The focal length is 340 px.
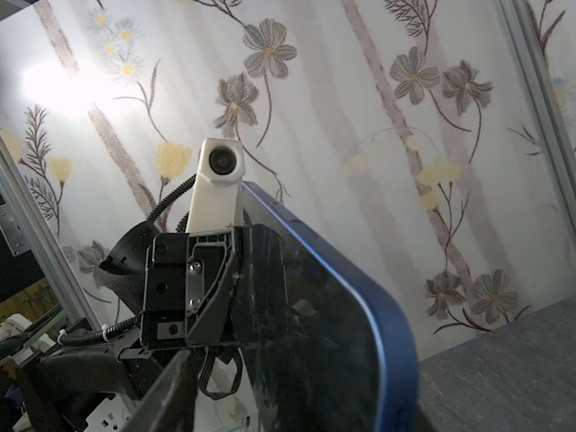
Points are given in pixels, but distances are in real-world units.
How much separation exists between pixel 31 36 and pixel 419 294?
37.21 inches

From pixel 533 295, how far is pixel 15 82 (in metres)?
1.164

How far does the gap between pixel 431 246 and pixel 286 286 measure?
0.713m

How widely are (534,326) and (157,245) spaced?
762 mm

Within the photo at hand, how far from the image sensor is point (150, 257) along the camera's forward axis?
24.2 centimetres

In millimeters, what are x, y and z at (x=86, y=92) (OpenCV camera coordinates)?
(-410, -236, 651)

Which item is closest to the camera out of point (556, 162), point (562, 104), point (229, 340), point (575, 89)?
point (229, 340)

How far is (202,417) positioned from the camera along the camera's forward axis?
2.700 ft

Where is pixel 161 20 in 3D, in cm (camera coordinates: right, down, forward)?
(-24.8, -35.9, 61.9)

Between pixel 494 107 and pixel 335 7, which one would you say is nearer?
pixel 335 7

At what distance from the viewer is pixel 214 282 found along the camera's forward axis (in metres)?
0.206

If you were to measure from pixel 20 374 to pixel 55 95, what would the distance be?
49.2 cm

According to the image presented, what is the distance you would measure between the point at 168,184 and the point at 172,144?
81 mm

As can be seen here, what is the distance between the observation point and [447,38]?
642 mm

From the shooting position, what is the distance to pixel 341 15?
625 millimetres

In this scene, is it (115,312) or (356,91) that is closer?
(356,91)

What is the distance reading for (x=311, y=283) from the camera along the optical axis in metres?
0.088

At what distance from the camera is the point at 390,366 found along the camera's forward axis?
2.48 inches

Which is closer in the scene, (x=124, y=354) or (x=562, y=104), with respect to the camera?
(x=124, y=354)

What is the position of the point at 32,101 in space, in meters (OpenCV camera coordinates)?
(-0.523, -0.220, 0.653)

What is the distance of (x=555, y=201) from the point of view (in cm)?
72.9

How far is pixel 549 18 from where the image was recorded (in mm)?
580

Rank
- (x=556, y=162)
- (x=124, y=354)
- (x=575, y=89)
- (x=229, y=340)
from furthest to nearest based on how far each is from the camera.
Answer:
(x=556, y=162)
(x=575, y=89)
(x=124, y=354)
(x=229, y=340)
